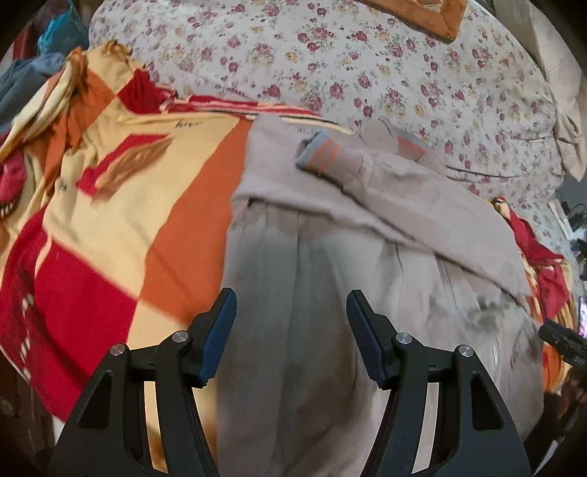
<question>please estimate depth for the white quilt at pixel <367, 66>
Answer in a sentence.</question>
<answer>That's 31.1 centimetres.</answer>
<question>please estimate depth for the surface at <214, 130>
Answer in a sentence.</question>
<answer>That's 28.4 centimetres.</answer>
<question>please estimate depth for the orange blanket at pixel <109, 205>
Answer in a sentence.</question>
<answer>That's 16.2 centimetres.</answer>
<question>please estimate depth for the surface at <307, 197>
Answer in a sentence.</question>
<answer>That's 19.3 centimetres.</answer>
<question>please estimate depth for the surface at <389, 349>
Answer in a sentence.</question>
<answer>That's 7.0 centimetres.</answer>
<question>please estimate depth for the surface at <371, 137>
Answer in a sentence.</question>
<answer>That's 33.3 centimetres.</answer>
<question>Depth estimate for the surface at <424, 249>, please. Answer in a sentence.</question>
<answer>That's 19.5 centimetres.</answer>
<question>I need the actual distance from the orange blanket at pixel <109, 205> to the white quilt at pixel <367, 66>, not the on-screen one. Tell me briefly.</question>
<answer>45.1 centimetres or so.</answer>
